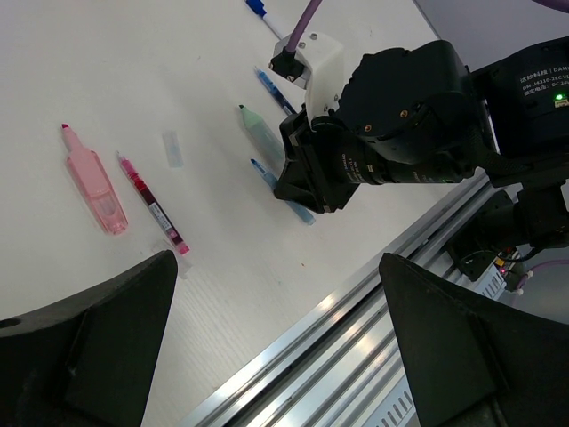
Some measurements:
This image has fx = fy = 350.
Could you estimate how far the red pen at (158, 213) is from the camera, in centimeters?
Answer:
34.0 centimeters.
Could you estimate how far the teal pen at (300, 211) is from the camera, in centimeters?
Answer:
41.8 centimeters.
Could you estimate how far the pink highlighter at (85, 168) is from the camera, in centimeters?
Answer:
32.1 centimeters.
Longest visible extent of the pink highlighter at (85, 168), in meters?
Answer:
0.120 meters.
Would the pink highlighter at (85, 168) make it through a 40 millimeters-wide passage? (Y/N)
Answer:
Y.
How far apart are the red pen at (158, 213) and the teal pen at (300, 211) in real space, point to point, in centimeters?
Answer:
16.3 centimeters.
